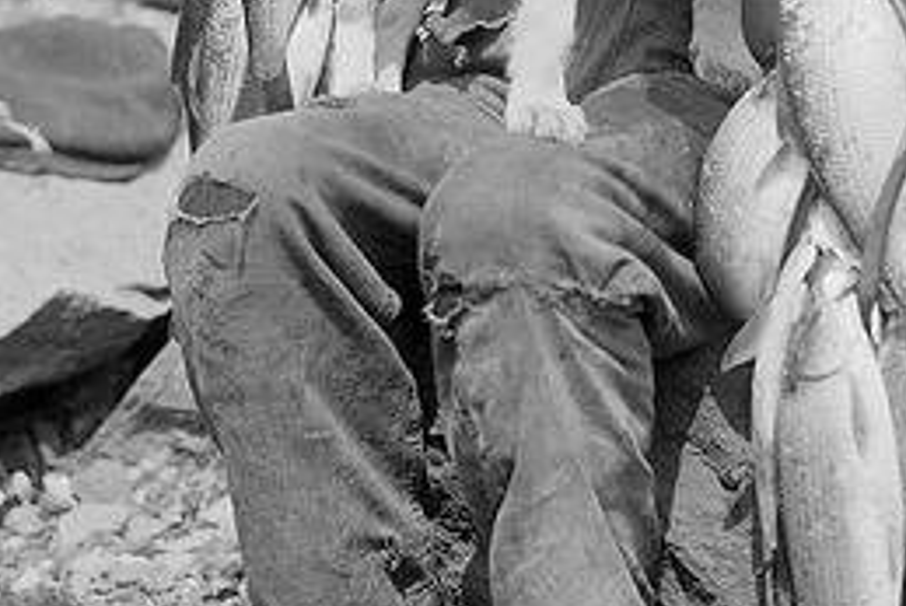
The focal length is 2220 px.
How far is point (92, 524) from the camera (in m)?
4.02
